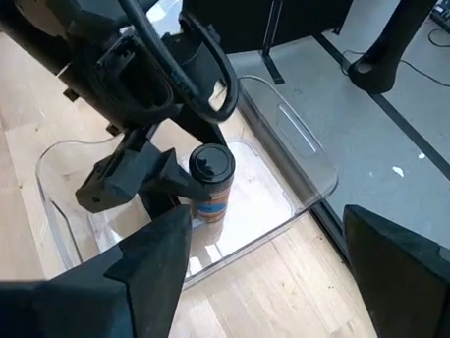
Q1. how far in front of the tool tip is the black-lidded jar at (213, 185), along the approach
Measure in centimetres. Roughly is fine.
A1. 17 cm

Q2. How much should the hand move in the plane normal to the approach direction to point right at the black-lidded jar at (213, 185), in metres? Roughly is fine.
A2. left 0.03 m, down 0.07 m

